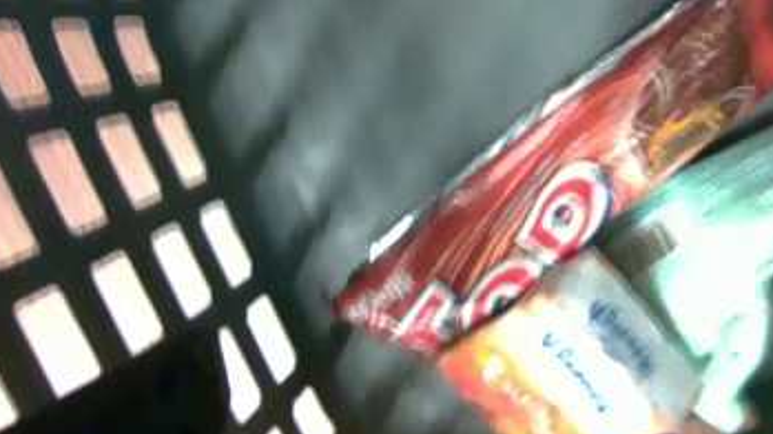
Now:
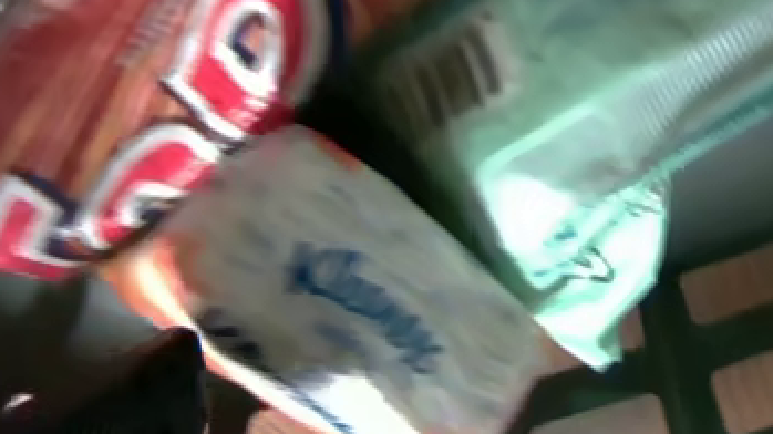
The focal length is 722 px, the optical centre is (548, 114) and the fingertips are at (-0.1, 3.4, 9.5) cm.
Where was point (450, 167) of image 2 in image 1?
[650, 288]
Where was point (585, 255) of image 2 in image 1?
[721, 343]
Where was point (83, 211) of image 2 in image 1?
[464, 303]
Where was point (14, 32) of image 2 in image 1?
[437, 216]
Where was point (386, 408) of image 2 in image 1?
[635, 388]
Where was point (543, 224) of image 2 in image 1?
[700, 311]
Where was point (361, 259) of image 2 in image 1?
[622, 312]
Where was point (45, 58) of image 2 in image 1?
[452, 228]
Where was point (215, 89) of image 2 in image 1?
[541, 240]
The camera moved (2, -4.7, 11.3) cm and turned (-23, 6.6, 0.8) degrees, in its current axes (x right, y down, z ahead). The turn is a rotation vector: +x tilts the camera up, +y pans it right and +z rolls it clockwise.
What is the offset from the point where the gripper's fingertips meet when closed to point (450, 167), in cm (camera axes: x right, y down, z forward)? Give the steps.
In image 1: (650, 288)
Lens distortion: small
Without the rotation = (650, 288) rotated by (23, -6.6, -0.8) degrees = (565, -8)
Shift in y = -8 - 167 = -175 px
Pixels from centre = -8 - 114 = -122 px
Depth = (focal length * move down - pixels from centre * move ahead) / shift = (722 * (-4.7) - (-122) * 11.3) / (-175) = (-3393.4 - (-1378.6)) / (-175) = -2014.8 / (-175) = 11.5 cm
Right of the camera = (x - centre x) * depth / focal length = (450 - 548) * 11.5 / 722 = -1.6 cm
Down from the camera = (y - centre y) * depth / focal length = (167 - 114) * 11.5 / 722 = 0.8 cm
From the fingertips = (right, down, depth) - fingertips = (-1.6, 0.8, 11.5) - (-0.1, 3.4, 9.5) = (-1.5, -2.6, 2.0) cm
If I closed now, would that point be between the fingertips? no
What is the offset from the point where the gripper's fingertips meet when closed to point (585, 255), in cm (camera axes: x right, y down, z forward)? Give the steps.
In image 1: (721, 343)
Lens distortion: small
Without the rotation = (721, 343) rotated by (23, -6.6, -0.8) degrees = (630, 42)
Shift in y = 42 - 255 = -213 px
Pixels from centre = 42 - 114 = -72 px
Depth = (focal length * move down - pixels from centre * move ahead) / shift = (722 * (-4.7) - (-72) * 11.3) / (-213) = (-3393.4 - (-813.6)) / (-213) = -2579.8 / (-213) = 12.1 cm
Right of the camera = (x - centre x) * depth / focal length = (585 - 548) * 12.1 / 722 = 0.6 cm
Down from the camera = (y - centre y) * depth / focal length = (255 - 114) * 12.1 / 722 = 2.4 cm
From the fingertips = (right, down, depth) - fingertips = (0.6, 2.4, 12.1) - (-0.1, 3.4, 9.5) = (0.7, -1.0, 2.6) cm
If I closed now, would that point be between the fingertips? no
